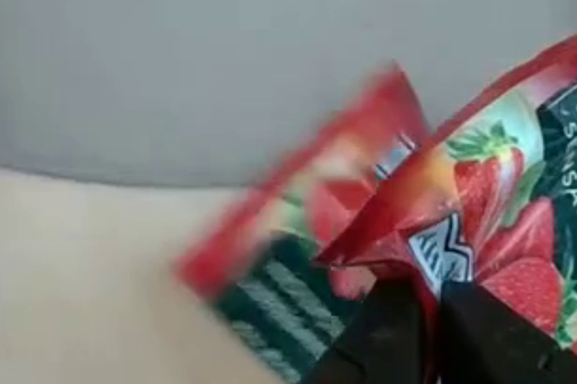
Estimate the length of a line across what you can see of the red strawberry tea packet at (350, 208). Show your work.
Real span ~ 6.8 cm
Endpoints: (231, 328), (427, 132)
Apparent span = sqrt((427 - 231)**2 + (328 - 132)**2) = 277 px
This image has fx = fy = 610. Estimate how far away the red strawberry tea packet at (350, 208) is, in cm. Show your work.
Depth = focal length * real span / apparent span = 610 * 6.8 / 277 = 15.0 cm
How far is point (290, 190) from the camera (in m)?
0.149
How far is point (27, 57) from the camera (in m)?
0.141
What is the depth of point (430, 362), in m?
0.091
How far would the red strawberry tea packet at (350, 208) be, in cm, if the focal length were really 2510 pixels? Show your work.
Depth = focal length * real span / apparent span = 2510 * 6.8 / 277 = 61.6 cm
